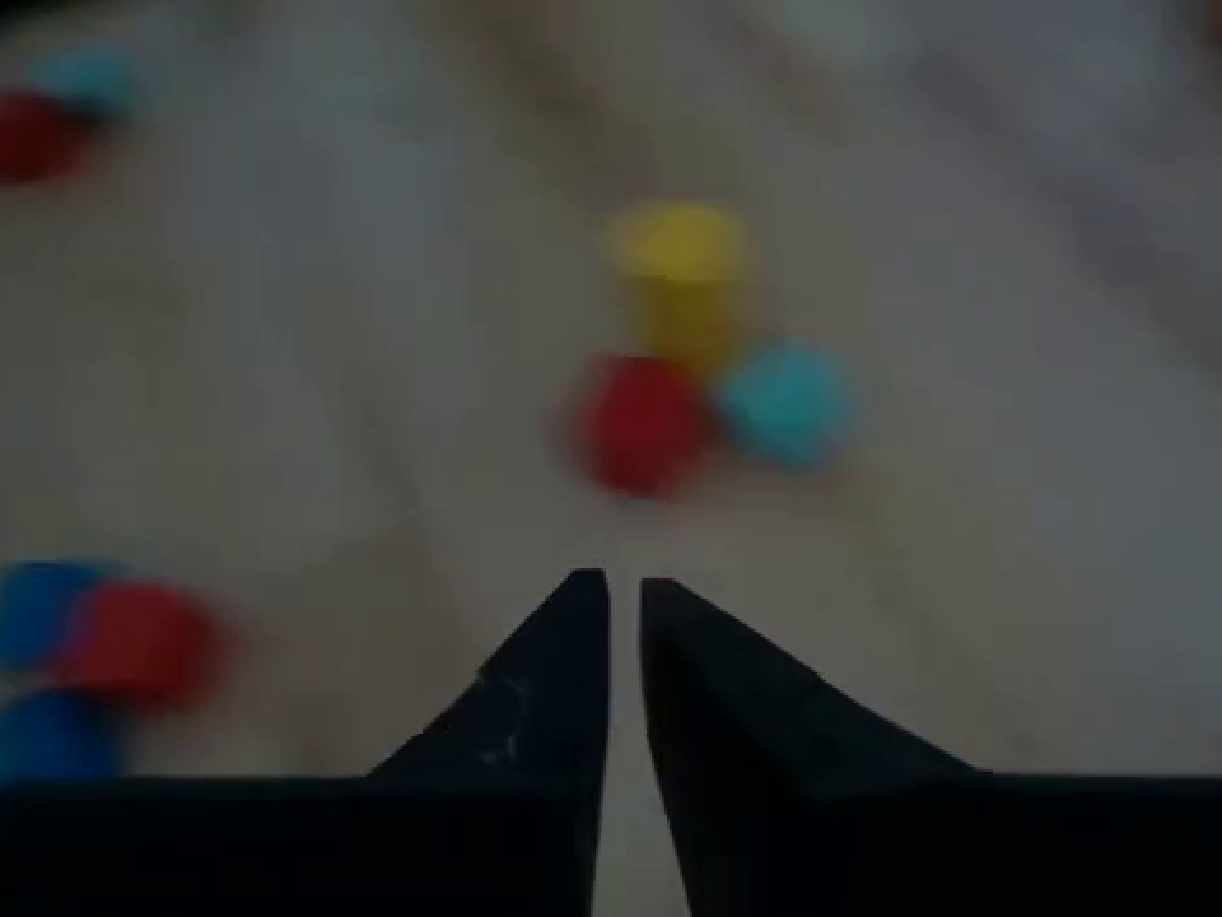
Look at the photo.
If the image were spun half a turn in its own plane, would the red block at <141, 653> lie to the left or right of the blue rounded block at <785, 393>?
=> right
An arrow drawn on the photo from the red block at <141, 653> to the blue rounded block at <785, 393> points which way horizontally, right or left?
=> right
